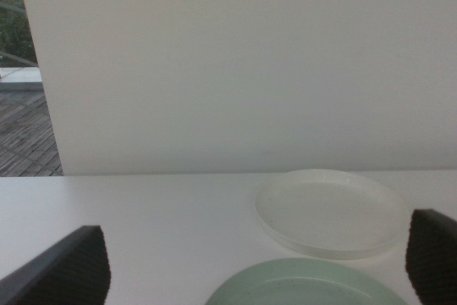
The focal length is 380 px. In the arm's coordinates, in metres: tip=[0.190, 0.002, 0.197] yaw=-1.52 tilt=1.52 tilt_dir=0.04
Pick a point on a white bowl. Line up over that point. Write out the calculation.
White bowl: pixel (333, 211)
Spot straight below the gripper: below the picture
Gap right in the picture ~ 0.119 m
Gap up in the picture ~ 0.319 m
Picture right, in the arm's axes = (cos(yaw), sin(yaw)) = (cos(-1.52), sin(-1.52)) = (0.051, -0.999)
Picture up, in the arm's axes = (-sin(yaw), cos(yaw)) = (0.999, 0.051)
Move = gap right * picture right + gap up * picture up = 0.119 * (0.051, -0.999) + 0.319 * (0.999, 0.051) = (0.325, -0.103) m
Goal = tip + move = (0.190, 0.002) + (0.325, -0.103) = (0.515, -0.101) m
Length of the move = sqrt(0.325**2 + (-0.103)**2) = 0.341 m
Lined up to begin with (within 0.02 m)? 0.341 >= 0.02, so no
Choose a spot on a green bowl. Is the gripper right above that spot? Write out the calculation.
Green bowl: pixel (310, 285)
Spot straight below the gripper: below the picture
Gap right in the picture ~ 0.065 m
Gap up in the picture ~ 0.184 m
Picture right, in the arm's axes = (cos(yaw), sin(yaw)) = (cos(-1.52), sin(-1.52)) = (0.051, -0.999)
Picture up, in the arm's axes = (-sin(yaw), cos(yaw)) = (0.999, 0.051)
Move = gap right * picture right + gap up * picture up = 0.065 * (0.051, -0.999) + 0.184 * (0.999, 0.051) = (0.187, -0.056) m
Goal = tip + move = (0.190, 0.002) + (0.187, -0.056) = (0.377, -0.054) m
Length of the move = sqrt(0.187**2 + (-0.056)**2) = 0.195 m
Lined up (within 0.02 m)? 0.195 >= 0.02, so no
